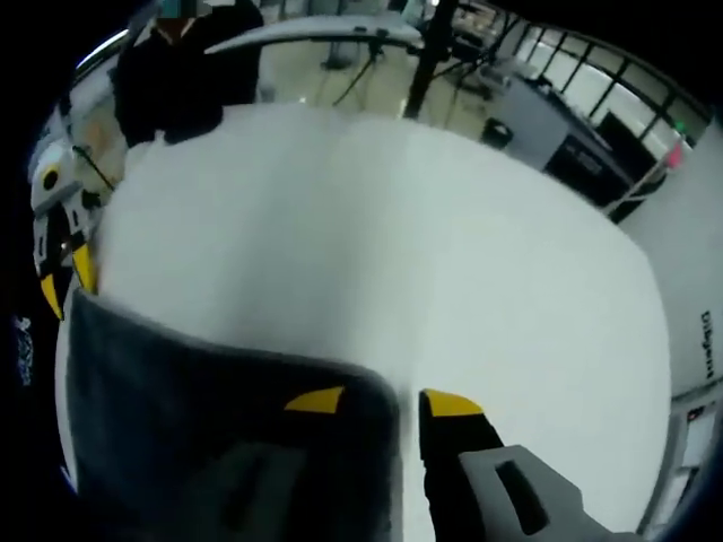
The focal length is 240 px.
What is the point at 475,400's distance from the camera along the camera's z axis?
0.480ft

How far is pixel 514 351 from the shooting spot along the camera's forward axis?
16.7 cm

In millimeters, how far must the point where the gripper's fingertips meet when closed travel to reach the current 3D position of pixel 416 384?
25

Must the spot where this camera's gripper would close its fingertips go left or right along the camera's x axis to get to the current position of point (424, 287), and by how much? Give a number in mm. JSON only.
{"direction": "right", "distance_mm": 24}

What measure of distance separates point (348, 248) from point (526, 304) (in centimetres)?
16.6

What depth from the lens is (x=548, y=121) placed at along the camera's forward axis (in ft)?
3.74

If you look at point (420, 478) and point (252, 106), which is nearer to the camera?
point (420, 478)

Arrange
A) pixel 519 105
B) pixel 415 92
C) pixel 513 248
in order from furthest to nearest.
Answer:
pixel 519 105 → pixel 415 92 → pixel 513 248

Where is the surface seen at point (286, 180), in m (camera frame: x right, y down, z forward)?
(-0.085, -0.095, 0.198)

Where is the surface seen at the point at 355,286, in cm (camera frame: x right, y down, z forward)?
(-1.5, 0.3, 16.7)

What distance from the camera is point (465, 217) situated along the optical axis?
0.22 metres

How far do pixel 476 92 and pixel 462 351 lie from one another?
3.58 metres

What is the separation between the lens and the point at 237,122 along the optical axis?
0.23 metres

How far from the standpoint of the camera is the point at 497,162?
0.29 meters

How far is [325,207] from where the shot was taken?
19.2 centimetres

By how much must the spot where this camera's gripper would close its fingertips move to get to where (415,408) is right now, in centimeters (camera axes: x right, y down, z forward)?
(1.3, 2.6, 1.1)

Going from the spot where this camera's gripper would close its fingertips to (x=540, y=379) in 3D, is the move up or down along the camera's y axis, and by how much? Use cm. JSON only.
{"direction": "down", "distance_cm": 3.0}

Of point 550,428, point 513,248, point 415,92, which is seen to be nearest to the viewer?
point 550,428

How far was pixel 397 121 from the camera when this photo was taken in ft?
0.92

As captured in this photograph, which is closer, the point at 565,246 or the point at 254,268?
the point at 254,268

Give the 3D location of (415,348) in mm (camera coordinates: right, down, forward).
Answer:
(25, 45, 156)

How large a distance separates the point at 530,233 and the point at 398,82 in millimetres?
2455

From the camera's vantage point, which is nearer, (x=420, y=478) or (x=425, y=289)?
(x=420, y=478)

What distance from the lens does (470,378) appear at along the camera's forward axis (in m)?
0.15

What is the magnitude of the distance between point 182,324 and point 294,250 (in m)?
0.10

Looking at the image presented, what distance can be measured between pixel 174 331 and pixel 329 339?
0.12 meters

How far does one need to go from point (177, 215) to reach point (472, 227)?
28.7 centimetres
